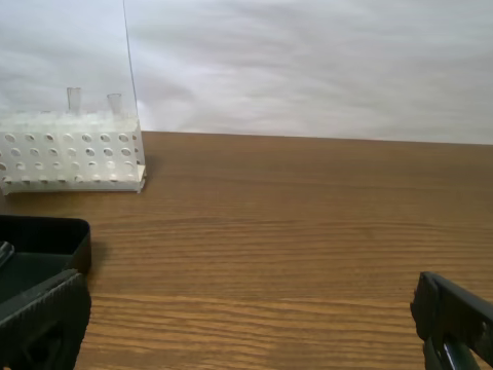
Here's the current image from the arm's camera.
Q1. A card covers exactly one half of the image, left or right. Which half must it be if the part of the rack at (62, 155) is showing?
A1. right

Q2. After exchanging the two side halves of this picture, would the right half contain the part of the rack at (62, 155)?
A2. yes

